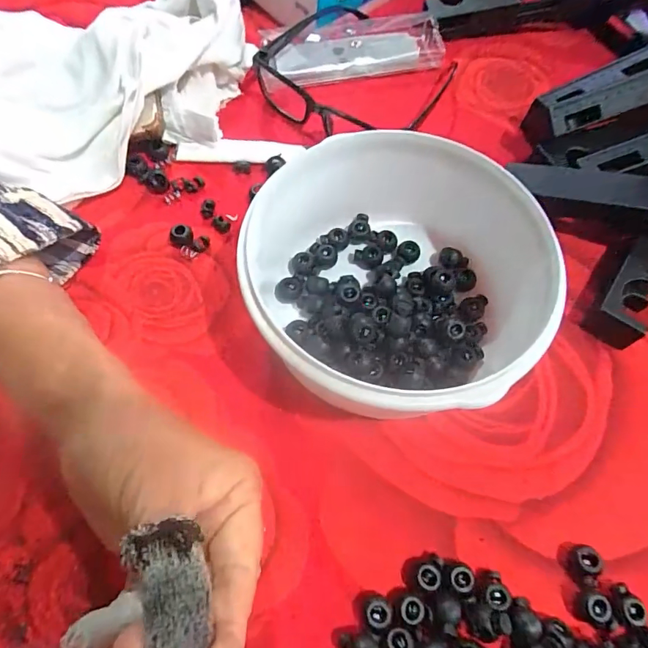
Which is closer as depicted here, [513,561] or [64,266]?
[513,561]

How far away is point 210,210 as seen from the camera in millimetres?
324

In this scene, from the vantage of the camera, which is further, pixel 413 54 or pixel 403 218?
pixel 413 54

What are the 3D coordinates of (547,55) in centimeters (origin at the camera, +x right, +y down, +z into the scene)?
(21.1, -25.5, 43.0)

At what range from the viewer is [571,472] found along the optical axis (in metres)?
0.26

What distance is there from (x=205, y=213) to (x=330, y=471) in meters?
0.20

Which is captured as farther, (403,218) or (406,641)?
(403,218)

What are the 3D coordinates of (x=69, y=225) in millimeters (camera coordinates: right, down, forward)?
(-154, -59, 274)

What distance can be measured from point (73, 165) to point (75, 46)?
0.298 ft

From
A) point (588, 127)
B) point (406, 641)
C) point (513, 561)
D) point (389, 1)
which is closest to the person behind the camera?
point (406, 641)

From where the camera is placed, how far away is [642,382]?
0.29 meters

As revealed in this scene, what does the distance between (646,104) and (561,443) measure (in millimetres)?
260

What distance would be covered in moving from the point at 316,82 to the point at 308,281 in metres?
0.20

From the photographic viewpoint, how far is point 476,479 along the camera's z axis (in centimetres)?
25.7

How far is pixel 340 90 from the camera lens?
394 millimetres

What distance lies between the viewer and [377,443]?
0.26 meters

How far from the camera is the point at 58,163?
0.31 meters

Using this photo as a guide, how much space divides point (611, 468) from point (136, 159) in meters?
0.37

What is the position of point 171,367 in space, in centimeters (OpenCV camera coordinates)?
(-9.4, 2.7, 28.1)

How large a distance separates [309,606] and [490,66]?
1.482 feet

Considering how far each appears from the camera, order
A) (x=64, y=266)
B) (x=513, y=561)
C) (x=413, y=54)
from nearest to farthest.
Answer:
(x=513, y=561), (x=64, y=266), (x=413, y=54)

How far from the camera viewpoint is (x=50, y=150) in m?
0.31

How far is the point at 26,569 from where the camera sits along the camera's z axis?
0.741 feet
